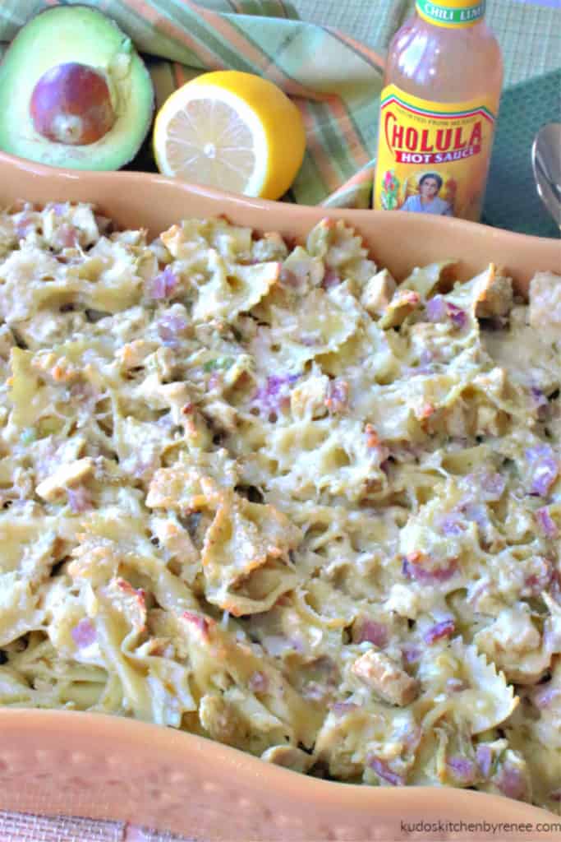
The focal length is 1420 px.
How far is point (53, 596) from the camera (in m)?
0.471
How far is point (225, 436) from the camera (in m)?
0.517
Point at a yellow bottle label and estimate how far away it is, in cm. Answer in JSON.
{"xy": [432, 154], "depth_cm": 55.8}
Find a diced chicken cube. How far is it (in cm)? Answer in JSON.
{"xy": [385, 677], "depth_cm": 45.0}
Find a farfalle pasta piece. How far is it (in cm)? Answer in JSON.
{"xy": [247, 556], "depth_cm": 47.2}
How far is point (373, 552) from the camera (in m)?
0.486
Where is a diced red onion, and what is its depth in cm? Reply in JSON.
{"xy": [429, 574], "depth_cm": 47.6}
